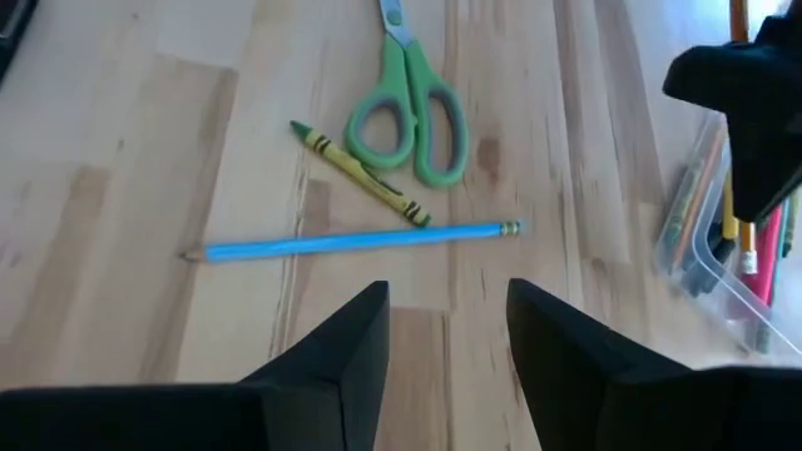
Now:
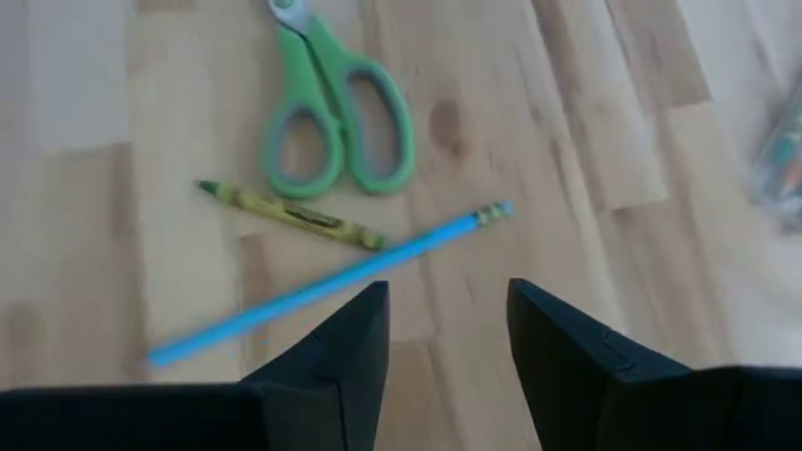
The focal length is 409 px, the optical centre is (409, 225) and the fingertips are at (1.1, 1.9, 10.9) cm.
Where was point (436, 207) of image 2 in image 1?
[470, 210]
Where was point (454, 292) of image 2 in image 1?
[470, 280]
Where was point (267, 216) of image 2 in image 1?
[342, 169]
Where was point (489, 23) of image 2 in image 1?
[533, 94]
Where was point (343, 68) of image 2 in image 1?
[429, 85]
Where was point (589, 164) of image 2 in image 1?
[582, 220]
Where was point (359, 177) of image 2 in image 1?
[420, 167]
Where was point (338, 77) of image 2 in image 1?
[424, 89]
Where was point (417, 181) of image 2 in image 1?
[461, 186]
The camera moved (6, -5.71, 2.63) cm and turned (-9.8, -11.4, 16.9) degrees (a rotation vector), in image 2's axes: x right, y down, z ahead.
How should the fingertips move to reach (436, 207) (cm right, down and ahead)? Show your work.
In image 1: (470, 210)
Lens distortion: small
With the camera's turn undone = (470, 210) rotated by (9.8, 11.4, -16.9) degrees = (540, 106)
Parallax in x = 540 - 436 = 104 px
Pixels from centre = 540 - 409 = 131 px
Depth = (focal length × move right - pixels from centre × move ahead) / parallax = (409 × 6 - 131 × 2.63) / 104 = (2454 - 344.53) / 104 = 2109.47 / 104 = 20.3 cm
Right of the camera = (x - centre x) × depth / focal length = (436 - 409) × 20.3 / 409 = 1.3 cm
Down from the camera = (y - centre y) × depth / focal length = (207 - 225) × 20.3 / 409 = -0.9 cm
Offset = (right, down, depth) - fingertips = (1.3, -0.9, 20.3) - (1.1, 1.9, 10.9) = (0.2, -2.8, 9.4) cm
Would closing now pinch that exact spot? no
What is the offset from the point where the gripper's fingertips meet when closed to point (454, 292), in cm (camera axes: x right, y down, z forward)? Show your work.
In image 1: (470, 280)
Lens distortion: small
With the camera's turn undone = (470, 280) rotated by (9.8, 11.4, -16.9) degrees = (559, 178)
Parallax in y = 178 - 292 = -114 px
Pixels from centre = 178 - 225 = -47 px
Depth = (focal length × move down - pixels from centre × move ahead) / parallax = (409 × (-5.71) - (-47) × 2.63) / (-114) = (-2335.39 - (-123.61)) / (-114) = -2211.78 / (-114) = 19.4 cm
Right of the camera = (x - centre x) × depth / focal length = (454 - 409) × 19.4 / 409 = 2.1 cm
Down from the camera = (y - centre y) × depth / focal length = (292 - 225) × 19.4 / 409 = 3.2 cm
Offset = (right, down, depth) - fingertips = (2.1, 3.2, 19.4) - (1.1, 1.9, 10.9) = (1.0, 1.3, 8.5) cm
Would closing now pinch that exact spot? no
